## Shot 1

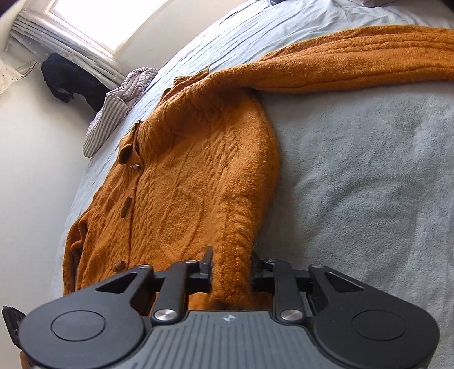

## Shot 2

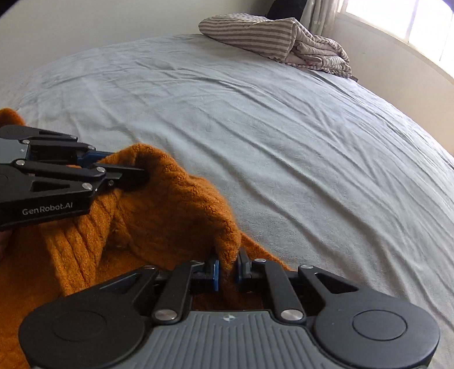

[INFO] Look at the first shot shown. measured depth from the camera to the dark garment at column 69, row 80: 163.9 centimeters
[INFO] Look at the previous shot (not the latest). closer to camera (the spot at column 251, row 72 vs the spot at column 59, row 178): the spot at column 251, row 72
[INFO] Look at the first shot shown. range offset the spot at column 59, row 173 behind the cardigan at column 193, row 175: 128.0 centimeters
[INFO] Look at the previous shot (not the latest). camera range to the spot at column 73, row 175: 165.1 centimeters
